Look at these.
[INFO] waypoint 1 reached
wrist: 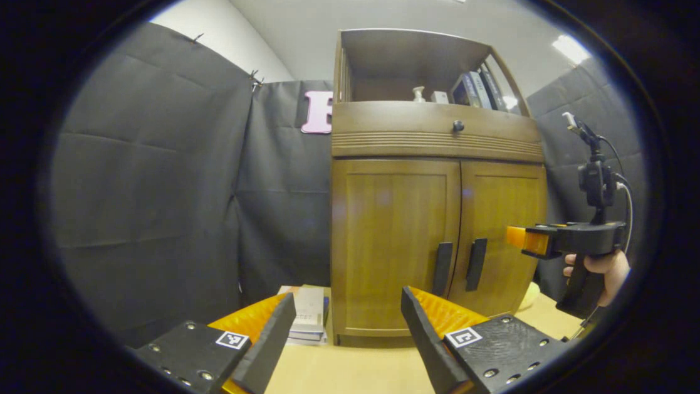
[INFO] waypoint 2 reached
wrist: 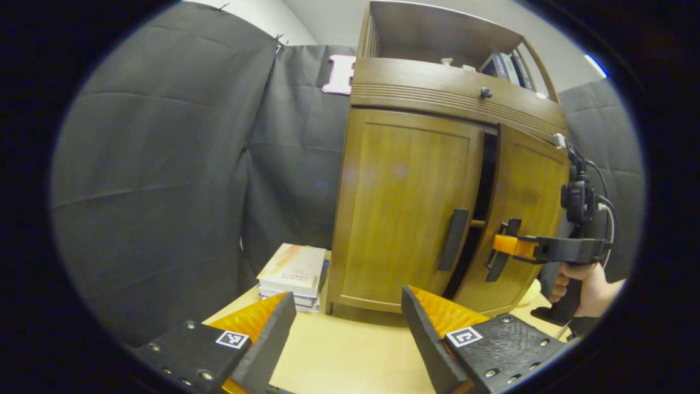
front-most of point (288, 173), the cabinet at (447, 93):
the cabinet at (447, 93)
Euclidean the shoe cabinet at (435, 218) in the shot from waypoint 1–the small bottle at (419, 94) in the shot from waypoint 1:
546 mm
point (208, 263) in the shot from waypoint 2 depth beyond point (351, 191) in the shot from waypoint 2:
268 mm
